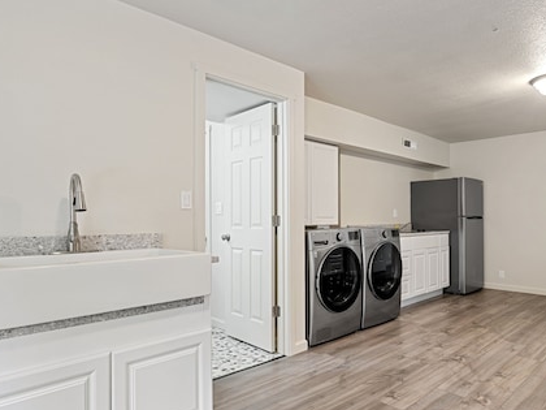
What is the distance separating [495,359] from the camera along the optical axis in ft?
9.07

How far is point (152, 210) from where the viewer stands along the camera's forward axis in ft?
7.69

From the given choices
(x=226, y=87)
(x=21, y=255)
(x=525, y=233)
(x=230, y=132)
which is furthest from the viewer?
(x=525, y=233)

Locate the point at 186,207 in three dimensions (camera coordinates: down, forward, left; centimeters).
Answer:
(2, 248, 53)

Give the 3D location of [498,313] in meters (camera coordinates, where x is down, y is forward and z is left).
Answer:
(1.22, 4.07, -2.56)

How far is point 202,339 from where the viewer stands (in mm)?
1896

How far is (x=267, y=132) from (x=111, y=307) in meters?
1.97

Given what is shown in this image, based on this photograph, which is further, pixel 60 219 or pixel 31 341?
pixel 60 219

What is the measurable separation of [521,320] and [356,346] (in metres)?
1.97

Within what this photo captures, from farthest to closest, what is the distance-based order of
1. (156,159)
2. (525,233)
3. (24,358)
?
(525,233)
(156,159)
(24,358)

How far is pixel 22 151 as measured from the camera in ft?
6.48

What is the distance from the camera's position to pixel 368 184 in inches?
195

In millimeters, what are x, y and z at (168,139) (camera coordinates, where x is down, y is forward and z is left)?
(-389, 2416, 617)

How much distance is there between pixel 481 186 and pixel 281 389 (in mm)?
4552

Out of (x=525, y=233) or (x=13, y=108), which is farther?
(x=525, y=233)

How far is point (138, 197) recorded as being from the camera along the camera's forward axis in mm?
2292

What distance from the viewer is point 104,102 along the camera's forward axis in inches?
86.5

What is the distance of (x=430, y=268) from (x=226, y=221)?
274 cm

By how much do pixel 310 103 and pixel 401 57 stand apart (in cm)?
119

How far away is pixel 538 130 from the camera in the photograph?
4.98 meters

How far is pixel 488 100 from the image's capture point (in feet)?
12.4

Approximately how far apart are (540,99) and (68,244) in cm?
428

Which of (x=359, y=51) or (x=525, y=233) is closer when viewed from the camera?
(x=359, y=51)
